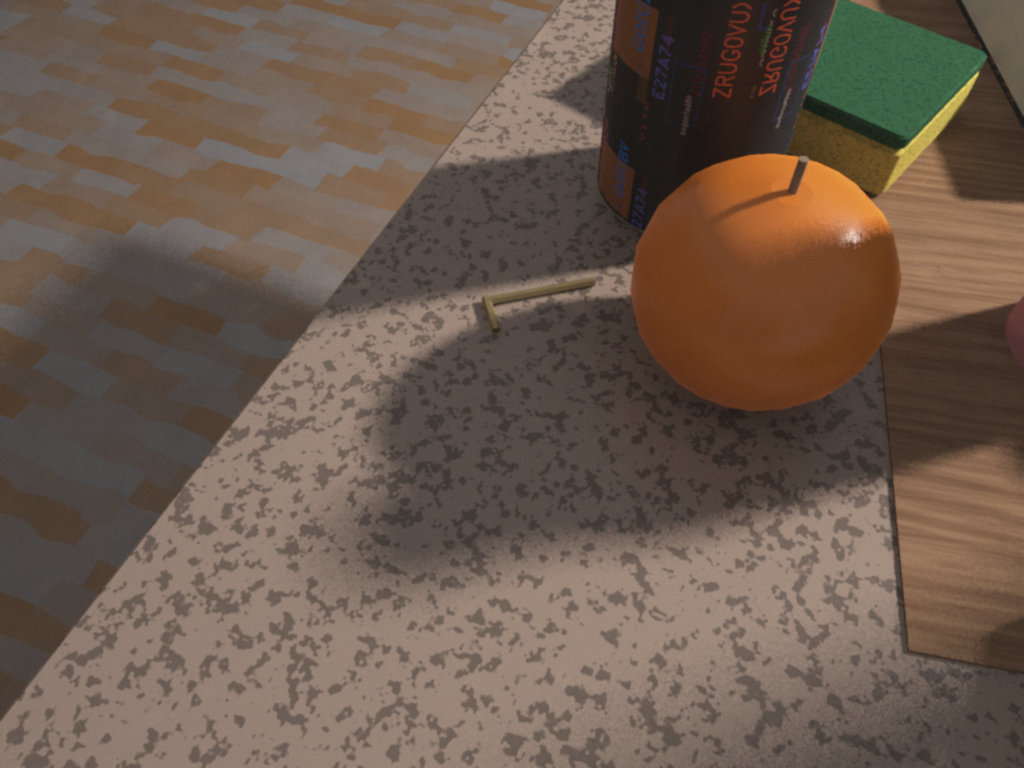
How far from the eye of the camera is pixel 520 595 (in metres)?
0.212

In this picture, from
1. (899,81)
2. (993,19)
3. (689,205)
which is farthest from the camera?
(993,19)

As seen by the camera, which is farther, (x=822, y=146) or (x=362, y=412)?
(x=822, y=146)

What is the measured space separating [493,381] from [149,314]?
3.783 feet

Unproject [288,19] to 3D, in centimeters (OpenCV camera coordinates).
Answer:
(-49.6, -81.0, 177.6)

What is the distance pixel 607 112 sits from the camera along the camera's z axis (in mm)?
276

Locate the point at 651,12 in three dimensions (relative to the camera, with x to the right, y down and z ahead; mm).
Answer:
(40, -107, 230)

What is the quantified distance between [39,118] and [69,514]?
3.031ft

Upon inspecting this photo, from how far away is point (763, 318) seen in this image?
0.200m

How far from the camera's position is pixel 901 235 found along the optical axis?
0.293m

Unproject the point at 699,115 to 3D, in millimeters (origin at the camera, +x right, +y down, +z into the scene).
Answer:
(58, -82, 245)

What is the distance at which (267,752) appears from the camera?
189 mm

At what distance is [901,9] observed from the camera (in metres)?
0.388

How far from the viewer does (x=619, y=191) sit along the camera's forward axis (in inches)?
11.25

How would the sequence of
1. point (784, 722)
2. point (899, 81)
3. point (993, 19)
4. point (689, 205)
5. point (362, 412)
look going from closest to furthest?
1. point (784, 722)
2. point (689, 205)
3. point (362, 412)
4. point (899, 81)
5. point (993, 19)

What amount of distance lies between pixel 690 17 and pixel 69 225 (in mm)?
1421

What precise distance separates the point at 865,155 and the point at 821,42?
0.229 feet

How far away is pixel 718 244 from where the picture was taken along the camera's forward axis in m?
0.203

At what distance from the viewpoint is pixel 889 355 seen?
0.851ft

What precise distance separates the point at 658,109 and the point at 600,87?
0.110 m

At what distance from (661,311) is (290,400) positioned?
11.8 centimetres

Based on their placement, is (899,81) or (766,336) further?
(899,81)

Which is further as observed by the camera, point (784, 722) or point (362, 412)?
point (362, 412)
